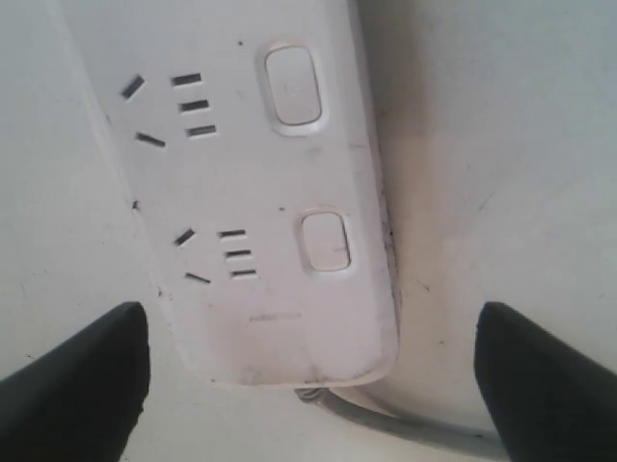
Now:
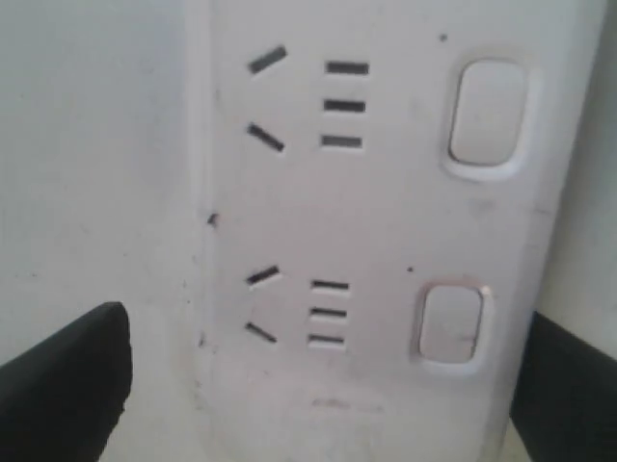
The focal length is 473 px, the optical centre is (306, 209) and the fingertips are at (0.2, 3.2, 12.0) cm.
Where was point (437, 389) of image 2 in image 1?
[331, 290]
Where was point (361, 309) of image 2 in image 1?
[260, 246]
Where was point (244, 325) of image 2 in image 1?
[184, 275]
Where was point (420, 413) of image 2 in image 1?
[325, 309]
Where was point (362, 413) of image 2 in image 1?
[286, 320]
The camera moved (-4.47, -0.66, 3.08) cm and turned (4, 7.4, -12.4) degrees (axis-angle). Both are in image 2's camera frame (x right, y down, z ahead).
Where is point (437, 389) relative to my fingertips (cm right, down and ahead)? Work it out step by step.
Match in image 1: (331, 290)
Lens distortion: small
Without the rotation = (331, 290) rotated by (-4, -7.4, 12.4) degrees = (248, 322)
Disparity in x = 248 - 437 = -189 px
Pixels from centre = 248 - 306 = -58 px
Depth = (focal length * move right - pixels from centre * move ahead) / disparity = (473 * (-4.47) - (-58) * 3.08) / (-189) = (-2114.31 - (-178.64)) / (-189) = -1935.67 / (-189) = 10.2 cm
Right of the camera = (x - centre x) * depth / focal length = (437 - 306) * 10.2 / 473 = 2.8 cm
Down from the camera = (y - centre y) * depth / focal length = (389 - 209) * 10.2 / 473 = 3.9 cm
Offset = (right, down, depth) - fingertips = (2.8, 3.9, 10.2) - (0.2, 3.2, 12.0) = (2.6, 0.7, -1.8) cm
Between the fingers? maybe
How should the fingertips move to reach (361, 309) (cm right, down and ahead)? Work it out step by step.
Match in image 1: (260, 246)
Lens distortion: small
Without the rotation = (260, 246) rotated by (-4, -7.4, 12.4) degrees = (186, 263)
Disparity in x = 186 - 361 = -175 px
Pixels from centre = 186 - 306 = -120 px
Depth = (focal length * move right - pixels from centre * move ahead) / disparity = (473 * (-4.47) - (-120) * 3.08) / (-175) = (-2114.31 - (-369.6)) / (-175) = -1744.71 / (-175) = 10.0 cm
Right of the camera = (x - centre x) * depth / focal length = (361 - 306) * 10.0 / 473 = 1.2 cm
Down from the camera = (y - centre y) * depth / focal length = (309 - 209) * 10.0 / 473 = 2.1 cm
Offset = (right, down, depth) - fingertips = (1.2, 2.1, 10.0) - (0.2, 3.2, 12.0) = (1.0, -1.1, -2.0) cm
Between the fingers? maybe
